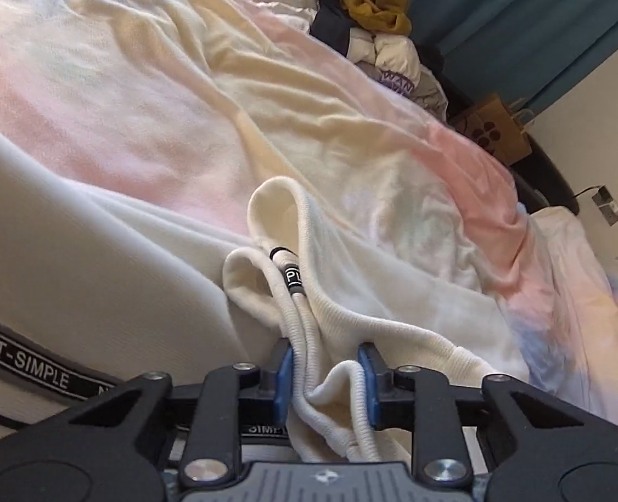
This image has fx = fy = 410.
Measured from the camera, the spot at pixel (327, 125) is 45cm away.
The distance separating the spot at pixel (582, 315) and the spot at pixel (343, 189) is roughly 69cm.
The distance from the camera to the spot at pixel (191, 82) is 34cm.
The actual distance between the spot at pixel (366, 132) and the spot at pixel (538, 248) is close to 48cm.
The camera is separated from the spot at pixel (538, 248) by 73cm.
The offset in depth of the spot at pixel (366, 132) relative to the spot at pixel (209, 94) is 14cm.
